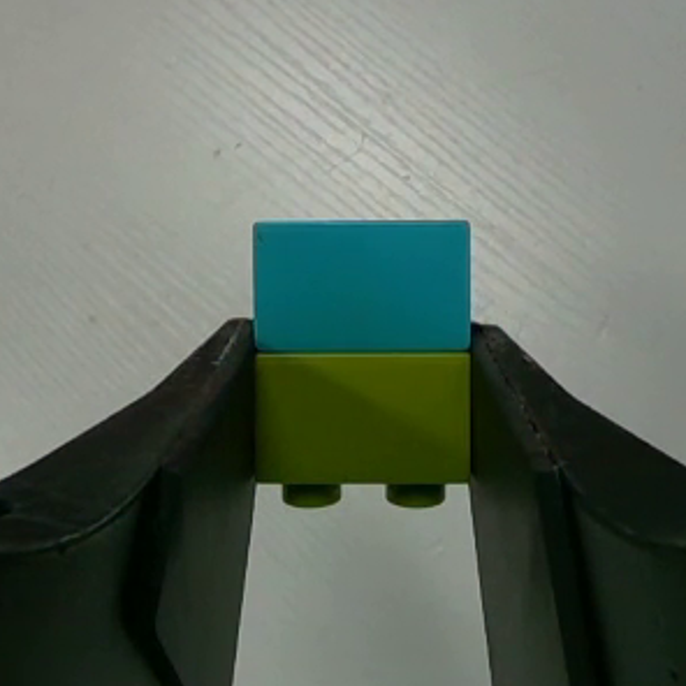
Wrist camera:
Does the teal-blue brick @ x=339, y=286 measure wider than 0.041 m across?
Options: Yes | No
No
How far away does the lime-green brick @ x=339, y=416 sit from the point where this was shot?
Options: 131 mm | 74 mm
131 mm
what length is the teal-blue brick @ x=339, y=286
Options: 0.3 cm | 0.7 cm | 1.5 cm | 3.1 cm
3.1 cm
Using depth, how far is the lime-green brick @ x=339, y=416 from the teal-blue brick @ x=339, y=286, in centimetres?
1.9 cm.
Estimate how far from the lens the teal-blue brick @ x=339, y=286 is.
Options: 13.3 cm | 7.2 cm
13.3 cm
